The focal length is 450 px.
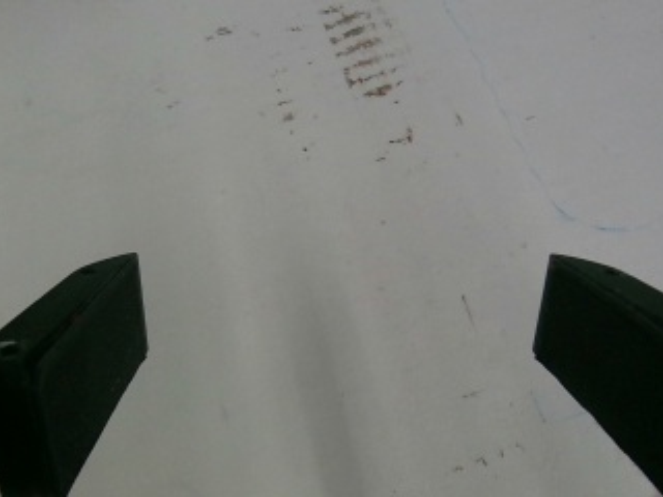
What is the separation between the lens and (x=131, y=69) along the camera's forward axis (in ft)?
0.858

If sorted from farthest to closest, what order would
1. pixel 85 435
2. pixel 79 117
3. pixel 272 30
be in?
pixel 272 30 → pixel 79 117 → pixel 85 435

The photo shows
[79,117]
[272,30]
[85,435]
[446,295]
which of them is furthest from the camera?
[272,30]

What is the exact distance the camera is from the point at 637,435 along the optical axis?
0.077 meters

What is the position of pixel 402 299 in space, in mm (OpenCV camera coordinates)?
(35, 25, 225)

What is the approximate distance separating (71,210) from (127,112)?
65 millimetres

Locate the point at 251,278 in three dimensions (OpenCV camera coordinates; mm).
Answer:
(-40, 15, 225)

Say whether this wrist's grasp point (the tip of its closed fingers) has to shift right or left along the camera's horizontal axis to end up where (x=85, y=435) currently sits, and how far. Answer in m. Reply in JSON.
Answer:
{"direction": "left", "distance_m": 0.041}

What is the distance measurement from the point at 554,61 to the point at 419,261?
0.496 ft

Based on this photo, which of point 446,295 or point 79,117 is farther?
point 79,117

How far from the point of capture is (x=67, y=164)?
0.240 metres

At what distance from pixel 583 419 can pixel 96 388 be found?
8.34 inches

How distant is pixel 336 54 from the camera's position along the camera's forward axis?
10.59 inches

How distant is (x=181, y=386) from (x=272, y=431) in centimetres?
4.8

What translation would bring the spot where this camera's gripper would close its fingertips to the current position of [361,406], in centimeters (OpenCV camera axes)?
(1.3, 6.6, 9.5)

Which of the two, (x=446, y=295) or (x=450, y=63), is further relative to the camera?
(x=450, y=63)

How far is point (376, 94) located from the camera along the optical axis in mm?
261

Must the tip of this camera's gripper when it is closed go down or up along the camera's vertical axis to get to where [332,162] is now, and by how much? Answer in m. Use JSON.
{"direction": "up", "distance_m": 0.053}

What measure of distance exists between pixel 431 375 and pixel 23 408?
0.599 feet

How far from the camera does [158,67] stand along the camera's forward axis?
0.861 ft

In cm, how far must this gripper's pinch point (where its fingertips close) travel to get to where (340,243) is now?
12.0

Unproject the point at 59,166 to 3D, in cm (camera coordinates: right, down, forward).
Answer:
(-15.2, -4.6, 24.0)

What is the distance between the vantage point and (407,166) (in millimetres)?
247

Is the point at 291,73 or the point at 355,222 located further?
the point at 291,73

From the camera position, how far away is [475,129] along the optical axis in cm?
25.6

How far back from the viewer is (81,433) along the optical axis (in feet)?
0.230

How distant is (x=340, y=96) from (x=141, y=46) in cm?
12.7
